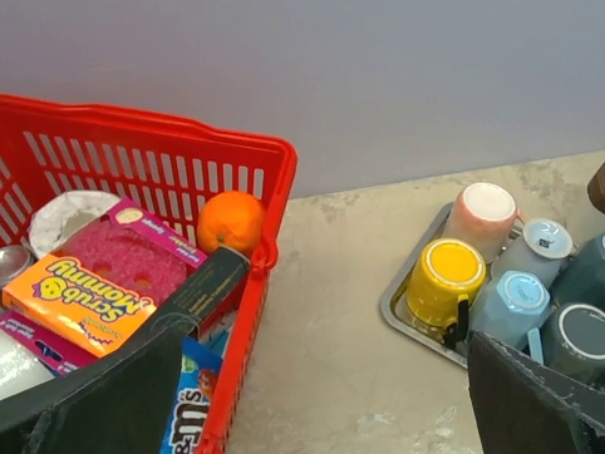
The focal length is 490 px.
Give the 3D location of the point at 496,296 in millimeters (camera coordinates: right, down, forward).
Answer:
(219, 78, 531)

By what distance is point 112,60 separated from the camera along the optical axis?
0.55 m

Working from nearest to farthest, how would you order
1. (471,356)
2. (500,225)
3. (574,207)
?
(471,356) < (500,225) < (574,207)

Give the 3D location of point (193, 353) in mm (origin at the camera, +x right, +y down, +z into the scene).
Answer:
(-88, 103, 401)

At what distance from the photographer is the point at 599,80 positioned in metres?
0.73

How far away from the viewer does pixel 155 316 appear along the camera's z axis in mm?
414

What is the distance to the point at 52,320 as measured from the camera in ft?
1.32

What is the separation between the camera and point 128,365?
11.4cm

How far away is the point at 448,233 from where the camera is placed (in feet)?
2.24

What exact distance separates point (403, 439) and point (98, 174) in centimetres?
44.3

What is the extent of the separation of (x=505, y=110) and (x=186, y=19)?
0.48m

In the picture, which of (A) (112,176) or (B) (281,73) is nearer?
(A) (112,176)

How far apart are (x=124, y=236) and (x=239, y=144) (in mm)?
135

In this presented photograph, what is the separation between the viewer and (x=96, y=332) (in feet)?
1.32

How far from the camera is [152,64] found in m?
0.56

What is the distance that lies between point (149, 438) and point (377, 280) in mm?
561

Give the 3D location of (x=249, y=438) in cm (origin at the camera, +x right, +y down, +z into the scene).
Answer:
(-5.9, 23.3, 53.1)

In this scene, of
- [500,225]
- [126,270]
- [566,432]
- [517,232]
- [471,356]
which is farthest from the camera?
[517,232]

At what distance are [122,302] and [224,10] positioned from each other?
0.32 metres

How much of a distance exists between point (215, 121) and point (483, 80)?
0.37 m

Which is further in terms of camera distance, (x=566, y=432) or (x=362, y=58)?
(x=362, y=58)

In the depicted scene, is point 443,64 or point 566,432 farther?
point 443,64

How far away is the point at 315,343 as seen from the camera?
60.6cm
